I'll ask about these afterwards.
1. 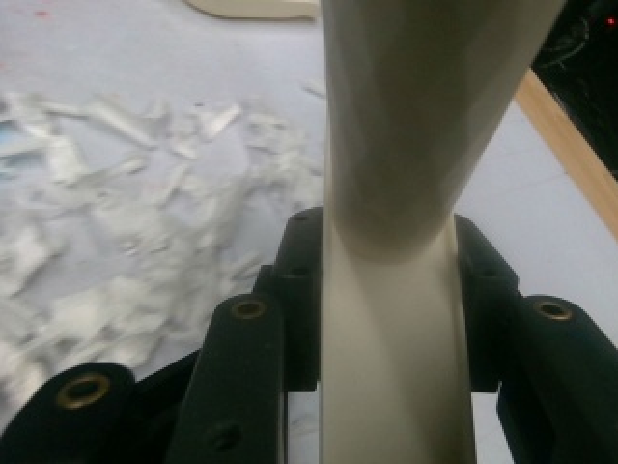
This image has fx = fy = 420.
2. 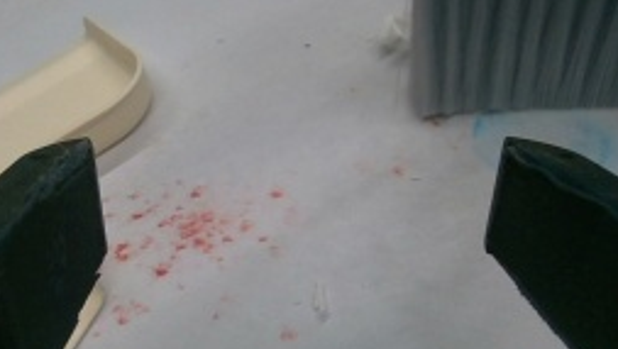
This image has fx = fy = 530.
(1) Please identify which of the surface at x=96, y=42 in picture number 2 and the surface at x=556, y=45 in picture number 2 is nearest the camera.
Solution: surface at x=556, y=45 in picture number 2
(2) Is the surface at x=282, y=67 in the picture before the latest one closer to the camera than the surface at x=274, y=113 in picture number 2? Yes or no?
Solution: no
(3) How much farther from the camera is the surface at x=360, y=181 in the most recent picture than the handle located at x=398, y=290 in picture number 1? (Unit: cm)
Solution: 11.6
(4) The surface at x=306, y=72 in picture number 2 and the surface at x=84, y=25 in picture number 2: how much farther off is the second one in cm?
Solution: 4.4
